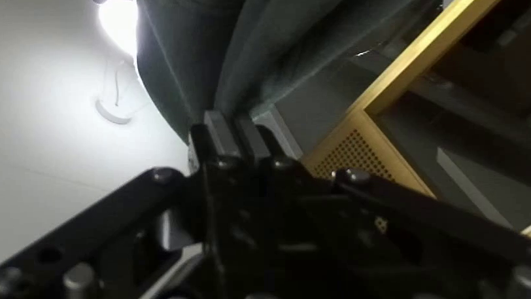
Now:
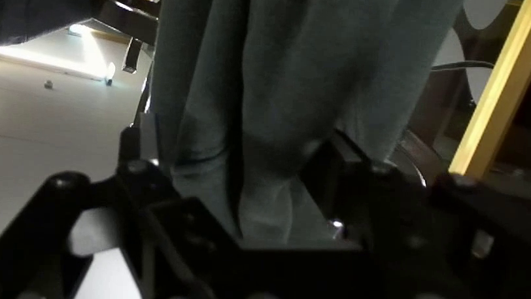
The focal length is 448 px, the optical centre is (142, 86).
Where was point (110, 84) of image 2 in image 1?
out of view
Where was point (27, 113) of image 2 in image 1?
out of view
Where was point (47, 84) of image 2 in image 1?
out of view
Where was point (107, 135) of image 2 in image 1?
out of view
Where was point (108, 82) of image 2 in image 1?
out of view
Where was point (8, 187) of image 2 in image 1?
out of view
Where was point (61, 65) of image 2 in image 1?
out of view
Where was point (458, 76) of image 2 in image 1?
out of view
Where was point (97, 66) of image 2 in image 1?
out of view
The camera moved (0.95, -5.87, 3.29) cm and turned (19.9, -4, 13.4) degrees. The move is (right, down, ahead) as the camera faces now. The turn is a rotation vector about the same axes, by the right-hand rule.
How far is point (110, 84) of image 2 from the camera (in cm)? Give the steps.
Match in image 1: out of view, so can't triangulate
Estimated depth ~ 605.6 cm
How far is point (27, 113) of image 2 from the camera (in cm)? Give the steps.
Match in image 1: out of view, so can't triangulate
Estimated depth ~ 398.8 cm
